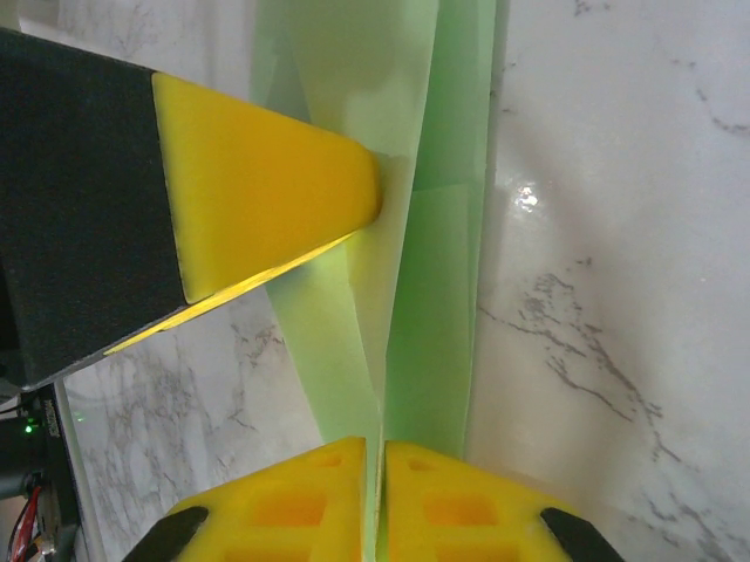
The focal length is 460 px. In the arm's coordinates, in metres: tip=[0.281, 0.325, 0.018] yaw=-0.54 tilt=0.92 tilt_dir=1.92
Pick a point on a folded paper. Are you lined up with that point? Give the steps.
Folded paper: at (441, 293)
Spot straight below the gripper: (407, 454)
Error right in the picture ≈ 0.012 m
Error up in the picture ≈ 0.034 m
Picture right, in the arm's axes = (cos(yaw), sin(yaw)) = (cos(-0.54), sin(-0.54)) = (0.858, -0.514)
Picture up, in the arm's axes = (-sin(yaw), cos(yaw)) = (0.514, 0.858)
Move = error right * picture right + error up * picture up = 0.012 * (0.858, -0.514) + 0.034 * (0.514, 0.858) = (0.028, 0.023) m
Target = tip + move = (0.281, 0.325) + (0.028, 0.023) = (0.309, 0.348) m
Length of the move = sqrt(0.028^2 + 0.023^2) = 0.036 m
Lined up (within 0.02 m)? 0.036 >= 0.02, so no
